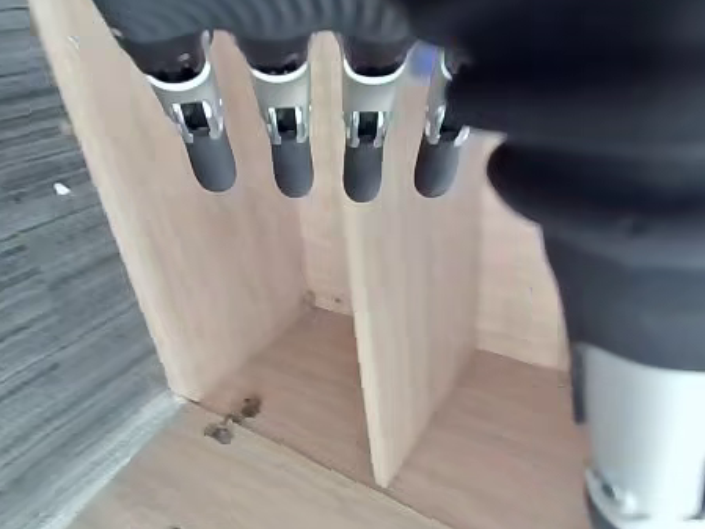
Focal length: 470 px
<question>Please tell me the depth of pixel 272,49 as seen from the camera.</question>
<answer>11 cm</answer>
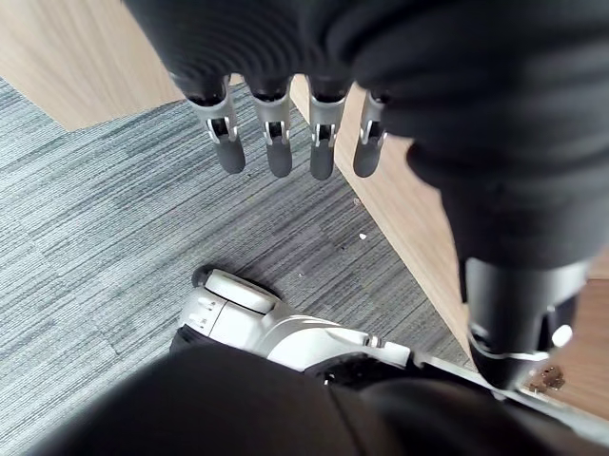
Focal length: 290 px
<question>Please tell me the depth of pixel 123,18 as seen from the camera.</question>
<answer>36 cm</answer>
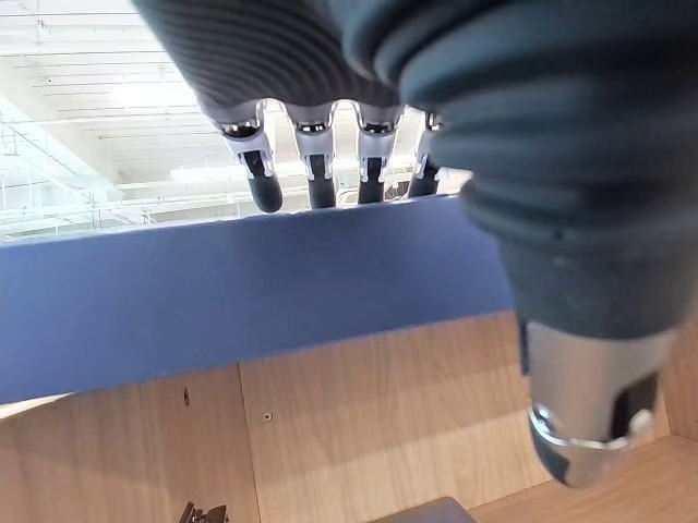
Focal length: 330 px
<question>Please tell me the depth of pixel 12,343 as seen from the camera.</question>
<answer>9 cm</answer>
